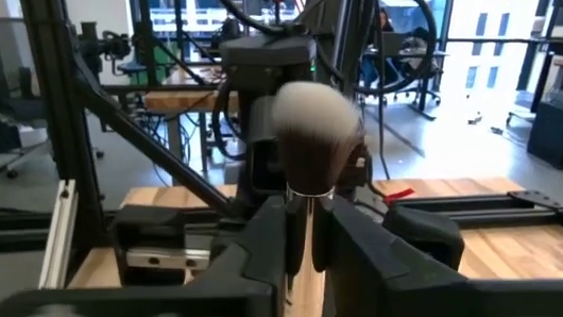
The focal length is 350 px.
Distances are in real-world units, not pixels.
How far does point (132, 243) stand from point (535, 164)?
11.522 feet

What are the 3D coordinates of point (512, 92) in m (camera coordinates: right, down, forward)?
(2.851, -0.822, 4.272)

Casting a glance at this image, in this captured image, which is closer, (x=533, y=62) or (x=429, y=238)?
(x=429, y=238)

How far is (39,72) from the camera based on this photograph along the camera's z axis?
0.390 metres

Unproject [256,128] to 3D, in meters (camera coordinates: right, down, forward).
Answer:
(-0.016, -0.019, 0.214)

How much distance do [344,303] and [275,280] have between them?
31 mm

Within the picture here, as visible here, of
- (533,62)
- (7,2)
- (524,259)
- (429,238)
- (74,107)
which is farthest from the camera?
(533,62)

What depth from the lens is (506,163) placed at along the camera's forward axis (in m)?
2.930

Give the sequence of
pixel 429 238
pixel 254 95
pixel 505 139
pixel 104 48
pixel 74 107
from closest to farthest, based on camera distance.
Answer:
pixel 429 238 → pixel 254 95 → pixel 74 107 → pixel 104 48 → pixel 505 139

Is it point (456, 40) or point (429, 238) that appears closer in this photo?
point (429, 238)

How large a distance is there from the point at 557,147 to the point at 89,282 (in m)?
3.518

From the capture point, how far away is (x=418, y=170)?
2765 mm

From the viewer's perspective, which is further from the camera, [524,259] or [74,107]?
[524,259]

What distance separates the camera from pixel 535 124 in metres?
3.123

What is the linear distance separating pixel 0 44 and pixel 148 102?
1.771 m

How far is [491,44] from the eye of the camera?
4.179 m

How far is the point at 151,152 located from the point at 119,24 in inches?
148.00

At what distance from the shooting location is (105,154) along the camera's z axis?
2859mm

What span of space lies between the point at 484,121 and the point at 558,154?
115.8 centimetres

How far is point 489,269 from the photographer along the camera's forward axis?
0.455m

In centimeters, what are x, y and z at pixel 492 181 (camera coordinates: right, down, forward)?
(41.1, 4.4, 67.8)

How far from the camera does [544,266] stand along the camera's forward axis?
464mm

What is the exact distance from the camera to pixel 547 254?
485mm
